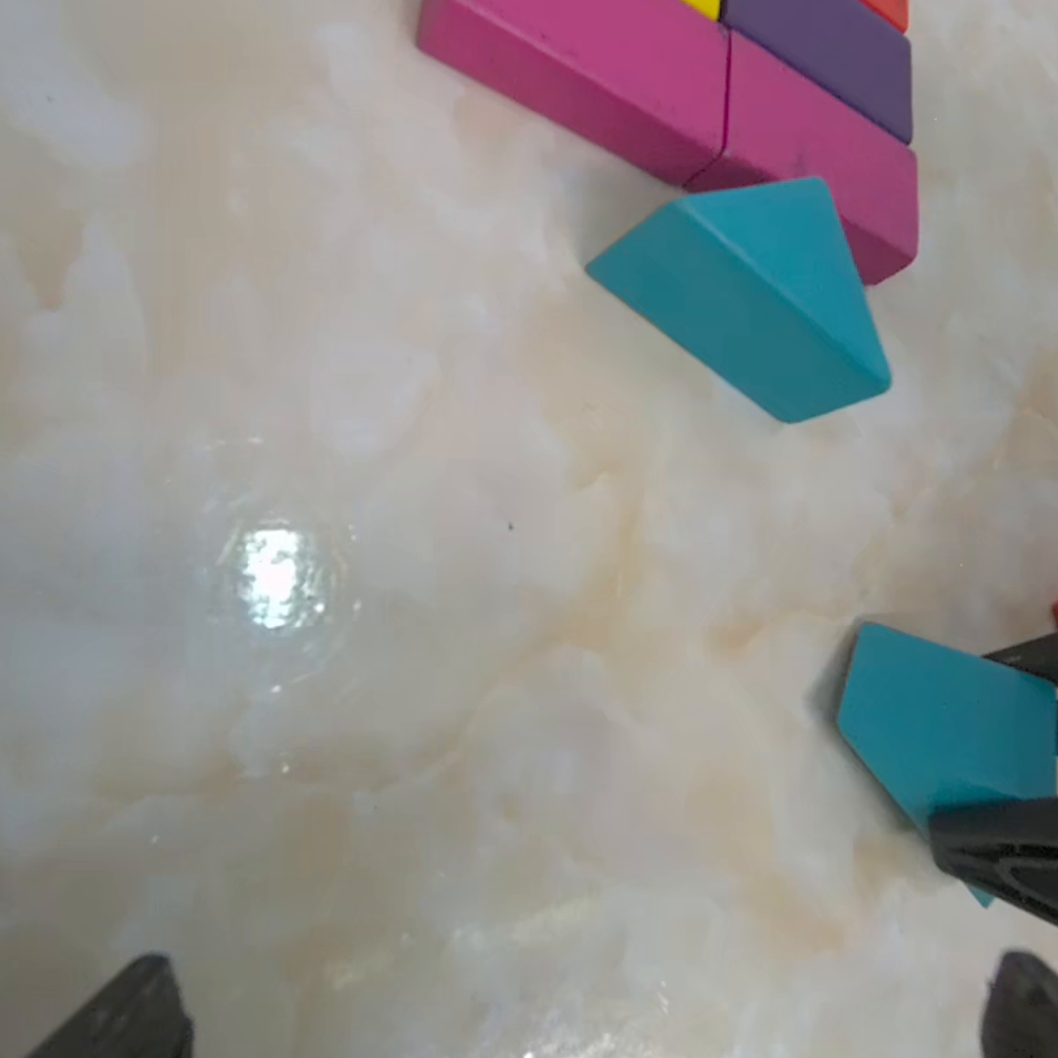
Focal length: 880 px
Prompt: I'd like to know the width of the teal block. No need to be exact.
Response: 4cm

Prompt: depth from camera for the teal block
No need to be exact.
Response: 17cm

